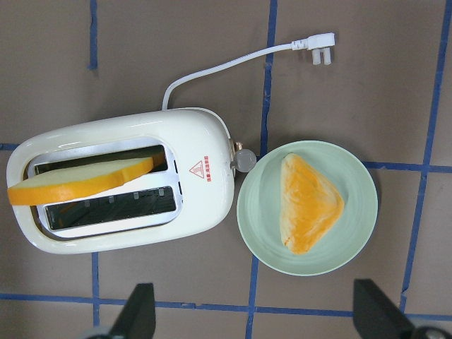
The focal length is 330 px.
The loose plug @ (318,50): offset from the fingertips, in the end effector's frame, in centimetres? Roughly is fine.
right by 11 cm, up by 18 cm, forward by 30 cm
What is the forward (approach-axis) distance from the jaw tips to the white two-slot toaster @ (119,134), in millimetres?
163 mm
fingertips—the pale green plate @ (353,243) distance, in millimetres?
373 mm
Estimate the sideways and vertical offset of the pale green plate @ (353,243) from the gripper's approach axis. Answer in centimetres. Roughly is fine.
right by 17 cm, down by 9 cm
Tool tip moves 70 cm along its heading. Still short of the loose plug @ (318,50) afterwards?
no
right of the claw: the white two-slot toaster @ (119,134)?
no
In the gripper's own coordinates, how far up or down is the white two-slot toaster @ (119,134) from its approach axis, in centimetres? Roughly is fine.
up by 7 cm
